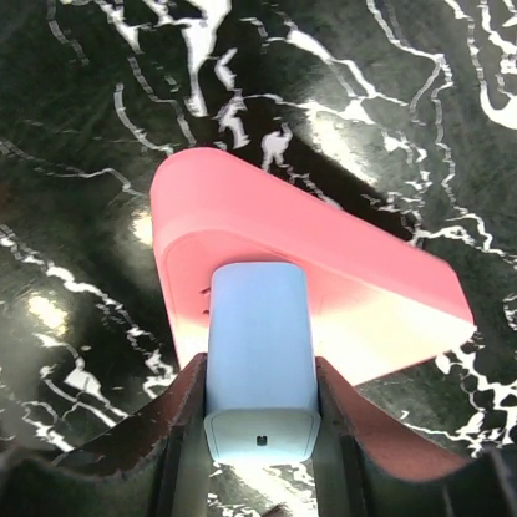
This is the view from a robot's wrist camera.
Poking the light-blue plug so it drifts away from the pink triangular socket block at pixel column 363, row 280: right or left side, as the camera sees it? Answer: right
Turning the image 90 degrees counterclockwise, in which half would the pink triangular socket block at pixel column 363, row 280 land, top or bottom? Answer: top
